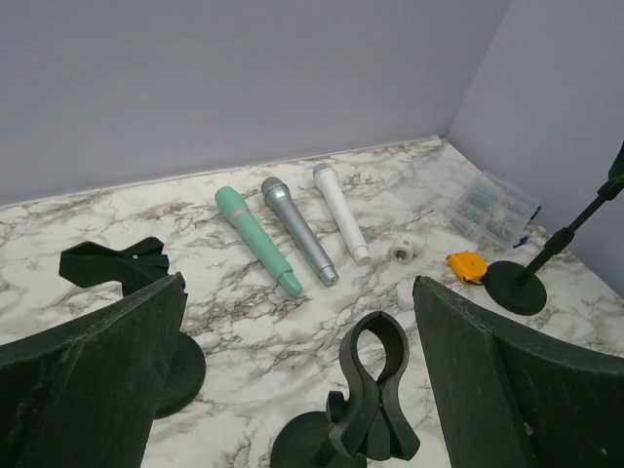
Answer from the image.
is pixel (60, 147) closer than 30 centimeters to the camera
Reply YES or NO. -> NO
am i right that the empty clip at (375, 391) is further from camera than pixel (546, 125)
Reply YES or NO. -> NO
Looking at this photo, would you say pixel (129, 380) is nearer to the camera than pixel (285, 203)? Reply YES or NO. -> YES
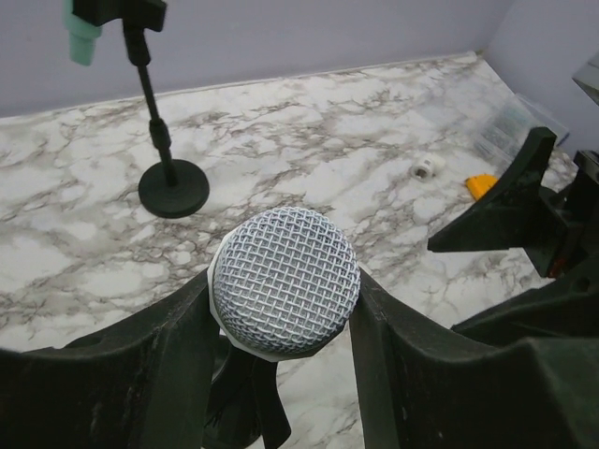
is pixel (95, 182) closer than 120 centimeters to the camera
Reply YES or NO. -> YES
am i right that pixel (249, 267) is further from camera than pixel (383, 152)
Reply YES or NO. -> NO
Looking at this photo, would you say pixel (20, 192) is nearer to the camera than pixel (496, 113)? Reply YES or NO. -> YES
